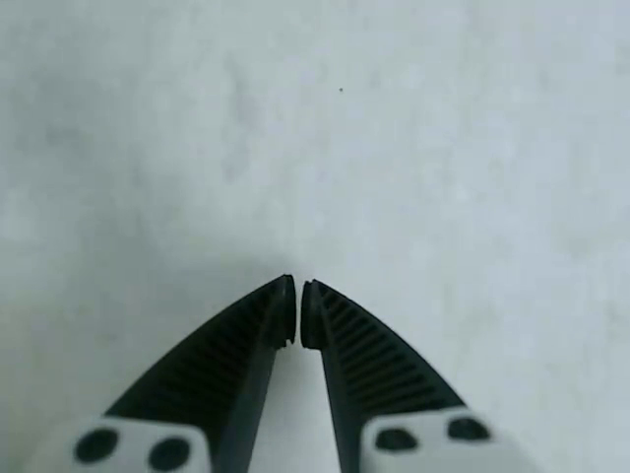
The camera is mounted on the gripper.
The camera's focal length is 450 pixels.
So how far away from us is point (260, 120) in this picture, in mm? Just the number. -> 143
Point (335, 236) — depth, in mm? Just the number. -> 139
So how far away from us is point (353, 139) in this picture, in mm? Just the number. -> 142
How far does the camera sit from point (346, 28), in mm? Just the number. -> 146
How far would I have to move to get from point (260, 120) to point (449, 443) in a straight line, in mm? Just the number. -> 106
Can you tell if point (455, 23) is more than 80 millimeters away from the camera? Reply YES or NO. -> YES
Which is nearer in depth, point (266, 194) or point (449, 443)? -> point (449, 443)
